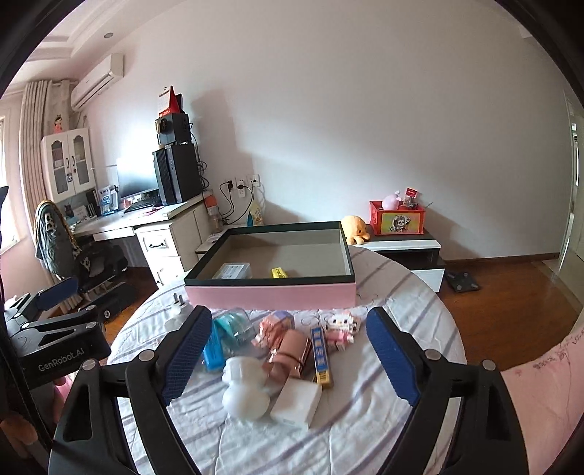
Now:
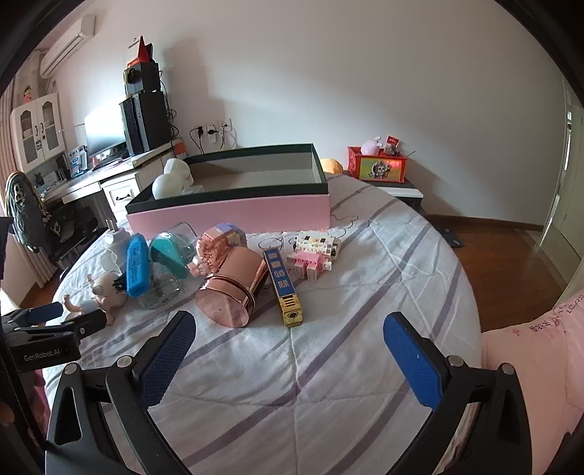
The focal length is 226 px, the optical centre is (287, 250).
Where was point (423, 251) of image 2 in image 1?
[426, 324]
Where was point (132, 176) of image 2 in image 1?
[166, 227]
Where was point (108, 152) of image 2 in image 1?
[139, 196]
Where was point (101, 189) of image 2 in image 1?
[135, 234]
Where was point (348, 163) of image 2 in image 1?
[370, 217]
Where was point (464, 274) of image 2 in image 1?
[458, 338]
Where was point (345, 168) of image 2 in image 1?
[367, 222]
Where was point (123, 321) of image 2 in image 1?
[195, 377]
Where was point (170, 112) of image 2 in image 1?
[200, 164]
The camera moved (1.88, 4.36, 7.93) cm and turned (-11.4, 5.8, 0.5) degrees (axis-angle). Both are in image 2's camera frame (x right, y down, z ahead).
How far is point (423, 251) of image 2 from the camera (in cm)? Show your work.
Same point in image 1: (426, 324)
Lens distortion: too large to triangulate
Depth ~ 21.2 cm
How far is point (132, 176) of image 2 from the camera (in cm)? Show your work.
Same point in image 1: (166, 227)
Lens distortion: too large to triangulate
Depth ~ 86.9 cm
